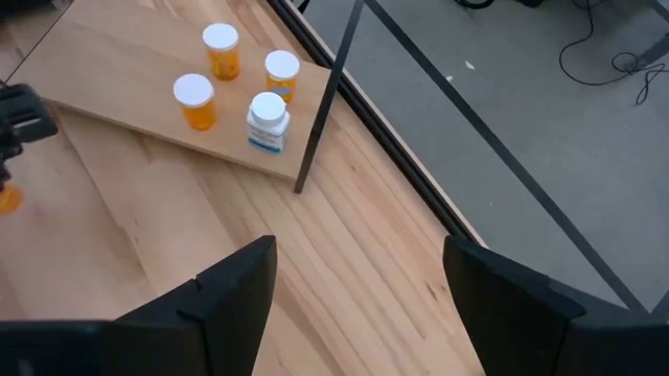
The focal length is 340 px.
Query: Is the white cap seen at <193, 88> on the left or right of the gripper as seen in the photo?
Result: Left!
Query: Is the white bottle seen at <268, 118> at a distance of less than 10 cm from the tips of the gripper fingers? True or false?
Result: false
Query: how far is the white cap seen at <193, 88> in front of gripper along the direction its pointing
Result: 0.329 m.
